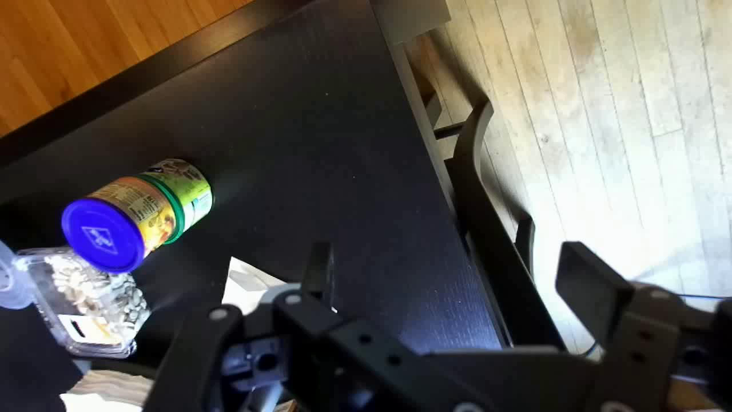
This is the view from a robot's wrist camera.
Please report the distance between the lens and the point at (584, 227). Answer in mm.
1182 mm
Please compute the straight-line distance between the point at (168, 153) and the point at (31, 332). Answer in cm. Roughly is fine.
54 cm
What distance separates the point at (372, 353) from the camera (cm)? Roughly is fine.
9 cm
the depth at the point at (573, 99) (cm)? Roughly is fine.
104 cm
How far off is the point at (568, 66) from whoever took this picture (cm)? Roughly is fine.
102 cm
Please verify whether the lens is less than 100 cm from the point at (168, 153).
yes
